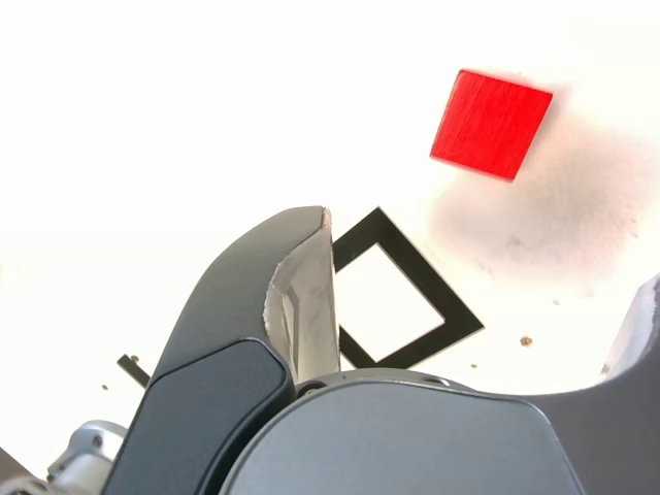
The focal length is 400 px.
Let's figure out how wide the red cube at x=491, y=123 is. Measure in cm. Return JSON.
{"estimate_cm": 4.1}
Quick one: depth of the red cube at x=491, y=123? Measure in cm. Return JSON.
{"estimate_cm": 17.8}
